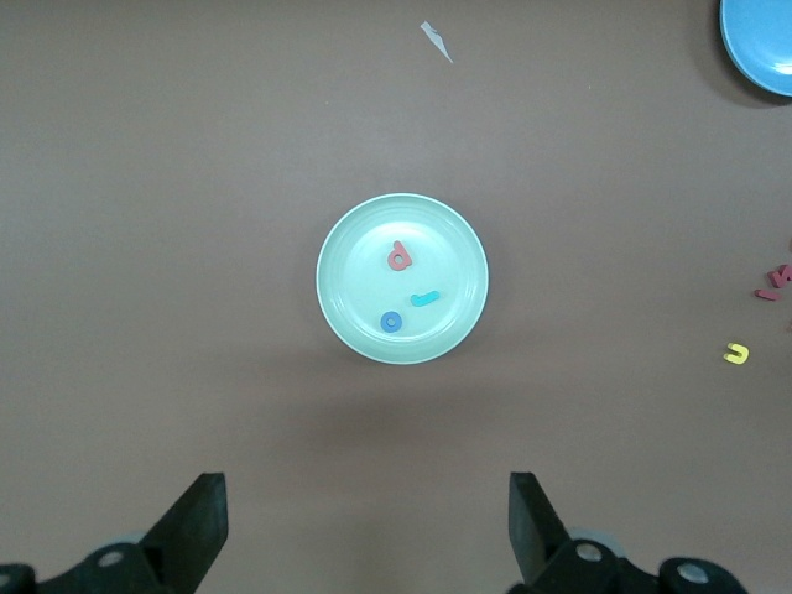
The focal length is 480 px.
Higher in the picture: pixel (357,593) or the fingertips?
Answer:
The fingertips.
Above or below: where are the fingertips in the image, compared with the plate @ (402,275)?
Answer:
Below.
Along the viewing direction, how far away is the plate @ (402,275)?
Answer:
0.570 m.
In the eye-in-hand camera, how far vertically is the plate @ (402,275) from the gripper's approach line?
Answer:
0.058 m up.
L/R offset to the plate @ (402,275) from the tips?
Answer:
0.013 m to the right.
